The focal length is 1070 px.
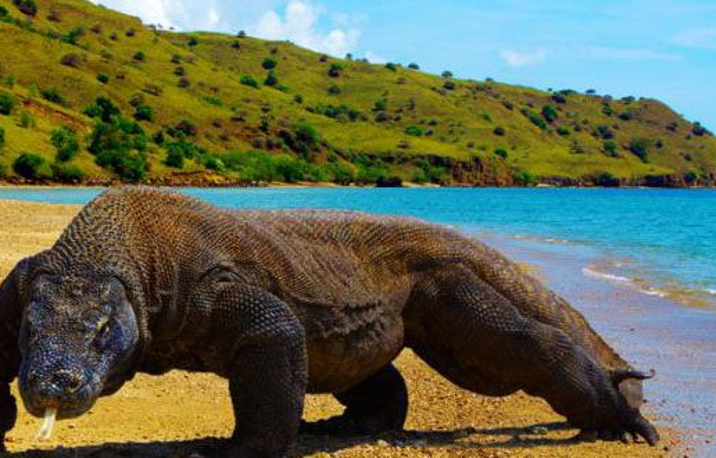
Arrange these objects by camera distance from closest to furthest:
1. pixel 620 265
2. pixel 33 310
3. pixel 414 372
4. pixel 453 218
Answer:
pixel 33 310 → pixel 414 372 → pixel 620 265 → pixel 453 218

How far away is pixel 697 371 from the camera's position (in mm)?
14498

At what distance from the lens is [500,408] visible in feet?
38.5

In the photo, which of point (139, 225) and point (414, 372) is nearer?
point (139, 225)

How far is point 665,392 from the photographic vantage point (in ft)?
42.1

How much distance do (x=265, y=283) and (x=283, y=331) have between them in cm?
44

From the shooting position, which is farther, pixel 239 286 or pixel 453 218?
pixel 453 218

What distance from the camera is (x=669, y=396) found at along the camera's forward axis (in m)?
12.6

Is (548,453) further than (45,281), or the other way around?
(548,453)

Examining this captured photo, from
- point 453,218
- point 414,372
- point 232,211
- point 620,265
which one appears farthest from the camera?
point 453,218

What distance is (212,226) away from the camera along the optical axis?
25.9 ft

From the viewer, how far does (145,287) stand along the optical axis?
7.20 meters

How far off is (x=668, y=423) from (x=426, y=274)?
3.57 m

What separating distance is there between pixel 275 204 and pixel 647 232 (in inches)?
991

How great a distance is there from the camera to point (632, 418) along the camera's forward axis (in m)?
9.95

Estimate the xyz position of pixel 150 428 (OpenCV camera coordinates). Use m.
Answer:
(-1.92, 1.85, 9.92)

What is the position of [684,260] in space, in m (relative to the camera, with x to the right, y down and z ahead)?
(12.37, 1.18, 40.33)

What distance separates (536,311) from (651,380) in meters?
4.76

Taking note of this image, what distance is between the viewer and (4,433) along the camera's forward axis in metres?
7.99

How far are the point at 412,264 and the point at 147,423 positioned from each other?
9.98ft

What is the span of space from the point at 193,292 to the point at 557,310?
3.68 meters

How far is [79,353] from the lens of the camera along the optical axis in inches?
250

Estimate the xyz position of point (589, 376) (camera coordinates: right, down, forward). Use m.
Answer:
(2.10, 1.34, 9.67)
